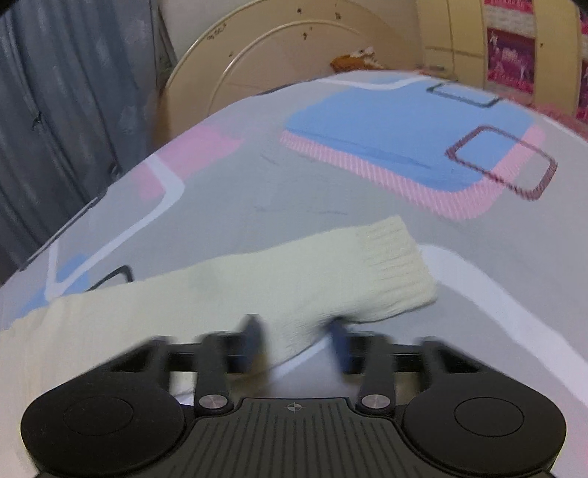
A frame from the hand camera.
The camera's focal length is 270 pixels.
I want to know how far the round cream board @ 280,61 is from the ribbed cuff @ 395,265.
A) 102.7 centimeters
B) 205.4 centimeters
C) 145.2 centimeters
C
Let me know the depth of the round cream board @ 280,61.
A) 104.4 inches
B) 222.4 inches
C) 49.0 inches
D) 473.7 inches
C
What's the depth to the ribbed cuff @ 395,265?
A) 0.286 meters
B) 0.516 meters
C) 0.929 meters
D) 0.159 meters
D
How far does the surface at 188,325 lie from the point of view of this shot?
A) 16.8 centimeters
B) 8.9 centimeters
A
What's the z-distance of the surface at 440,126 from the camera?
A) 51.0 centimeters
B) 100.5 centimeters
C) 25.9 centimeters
C
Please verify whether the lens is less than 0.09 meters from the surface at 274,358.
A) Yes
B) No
B
